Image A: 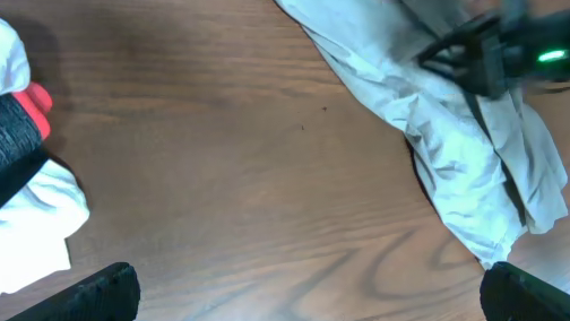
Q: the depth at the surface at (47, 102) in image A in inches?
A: Maybe 11.2 inches.
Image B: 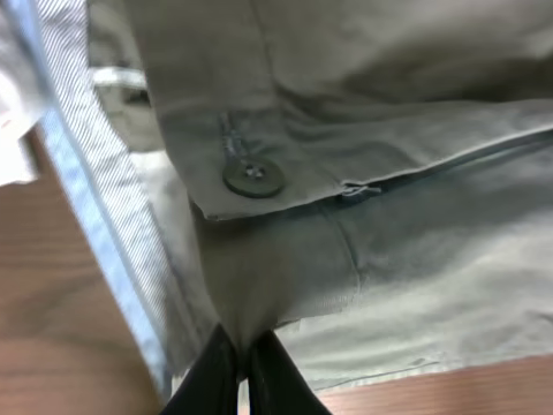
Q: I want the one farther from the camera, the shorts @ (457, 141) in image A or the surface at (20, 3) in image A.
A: The shorts @ (457, 141) in image A is the farther one.
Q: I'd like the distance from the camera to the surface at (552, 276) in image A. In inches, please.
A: That's 19.4 inches.
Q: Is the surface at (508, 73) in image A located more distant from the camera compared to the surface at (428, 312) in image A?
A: nope
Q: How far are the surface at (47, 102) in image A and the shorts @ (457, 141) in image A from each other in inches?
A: About 16.5 inches, straight-line.
